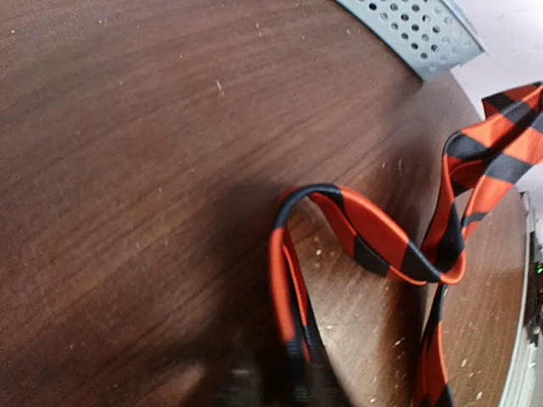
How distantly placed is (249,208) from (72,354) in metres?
0.090

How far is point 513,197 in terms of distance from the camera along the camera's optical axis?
1.149 ft

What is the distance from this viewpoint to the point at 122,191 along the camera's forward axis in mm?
95

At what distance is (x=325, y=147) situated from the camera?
15.3 centimetres

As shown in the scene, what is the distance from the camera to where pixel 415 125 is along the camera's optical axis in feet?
0.727

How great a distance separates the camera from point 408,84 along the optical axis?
245 mm

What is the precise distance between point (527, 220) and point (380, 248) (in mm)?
472

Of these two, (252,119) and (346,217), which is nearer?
(346,217)

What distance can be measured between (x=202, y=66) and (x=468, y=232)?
18.9 cm

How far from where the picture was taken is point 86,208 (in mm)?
86

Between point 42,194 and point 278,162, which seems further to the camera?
point 278,162

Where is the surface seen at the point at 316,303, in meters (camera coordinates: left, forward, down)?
(-0.016, 0.121, 0.041)

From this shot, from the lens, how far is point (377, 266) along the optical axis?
13.0 cm

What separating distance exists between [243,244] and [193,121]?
0.191 feet

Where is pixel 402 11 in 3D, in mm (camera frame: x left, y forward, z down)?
(-120, 213, -195)

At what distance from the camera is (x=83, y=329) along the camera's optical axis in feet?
0.244

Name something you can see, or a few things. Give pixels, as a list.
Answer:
- looped tie [373,246]

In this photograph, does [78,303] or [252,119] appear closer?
[78,303]
